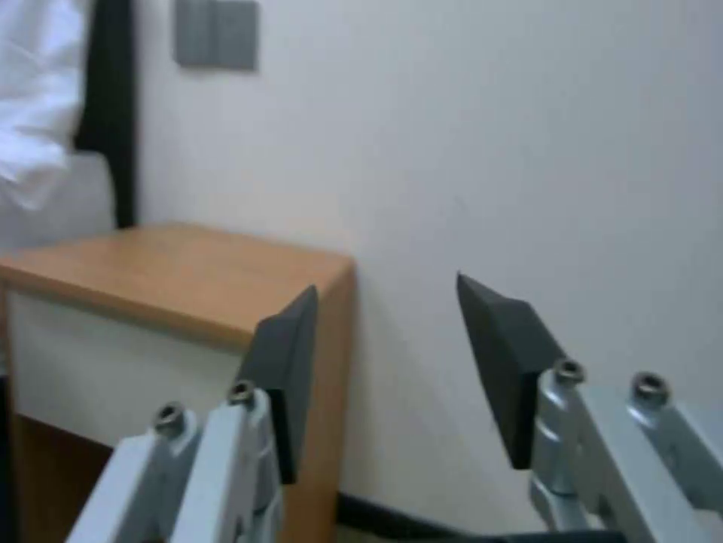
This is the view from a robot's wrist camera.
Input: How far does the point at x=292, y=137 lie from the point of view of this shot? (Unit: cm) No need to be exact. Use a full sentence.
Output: The z-distance from the camera to the point at x=292, y=137 is 68 cm.
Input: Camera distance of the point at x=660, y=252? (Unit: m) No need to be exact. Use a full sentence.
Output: The point at x=660, y=252 lies at roughly 0.59 m from the camera.
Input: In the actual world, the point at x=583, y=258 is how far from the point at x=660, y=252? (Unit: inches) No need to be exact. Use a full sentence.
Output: The straight-line distance between the point at x=583, y=258 and the point at x=660, y=252 is 4 in.
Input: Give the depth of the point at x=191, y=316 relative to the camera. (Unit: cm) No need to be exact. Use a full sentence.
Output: Relative to the camera, the point at x=191, y=316 sits at a depth of 38 cm.
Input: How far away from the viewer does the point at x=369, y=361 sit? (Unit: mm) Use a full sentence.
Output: From where the picture was taken, the point at x=369, y=361 is about 722 mm away.
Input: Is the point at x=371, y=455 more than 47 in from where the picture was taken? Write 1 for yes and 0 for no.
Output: 0
